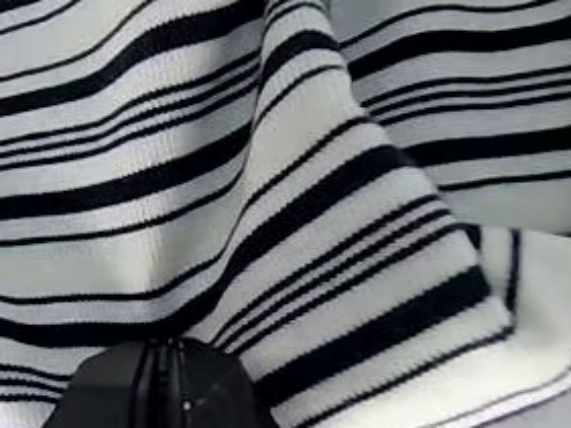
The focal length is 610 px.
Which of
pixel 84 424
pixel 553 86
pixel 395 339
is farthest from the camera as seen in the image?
pixel 553 86

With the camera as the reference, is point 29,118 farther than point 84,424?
Yes

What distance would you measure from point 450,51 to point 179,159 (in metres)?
0.05

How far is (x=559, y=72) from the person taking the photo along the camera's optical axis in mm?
118

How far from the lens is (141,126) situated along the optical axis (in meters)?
0.11

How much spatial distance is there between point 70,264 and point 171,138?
27mm

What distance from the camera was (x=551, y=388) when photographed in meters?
0.09

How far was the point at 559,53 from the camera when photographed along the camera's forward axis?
120 mm

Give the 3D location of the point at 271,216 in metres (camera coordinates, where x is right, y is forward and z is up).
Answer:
(-0.002, 0.096, 0.000)

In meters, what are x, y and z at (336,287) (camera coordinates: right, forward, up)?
(0.007, 0.089, -0.010)

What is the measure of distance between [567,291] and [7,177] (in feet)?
0.30

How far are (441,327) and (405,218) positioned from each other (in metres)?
0.02

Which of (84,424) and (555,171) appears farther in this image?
(555,171)

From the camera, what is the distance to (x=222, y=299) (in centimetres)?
9.5

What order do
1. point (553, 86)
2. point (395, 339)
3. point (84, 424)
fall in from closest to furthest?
point (84, 424) → point (395, 339) → point (553, 86)

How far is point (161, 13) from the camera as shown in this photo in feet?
0.36

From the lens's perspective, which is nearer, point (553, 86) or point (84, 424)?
point (84, 424)

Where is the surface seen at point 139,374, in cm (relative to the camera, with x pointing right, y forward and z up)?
(-1.8, 7.3, -2.0)

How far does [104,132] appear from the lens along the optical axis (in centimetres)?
10.9

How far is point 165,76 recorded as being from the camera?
108mm

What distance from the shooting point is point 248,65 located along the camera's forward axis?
0.11 meters

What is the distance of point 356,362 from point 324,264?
0.049 ft

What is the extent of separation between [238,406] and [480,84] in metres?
0.07
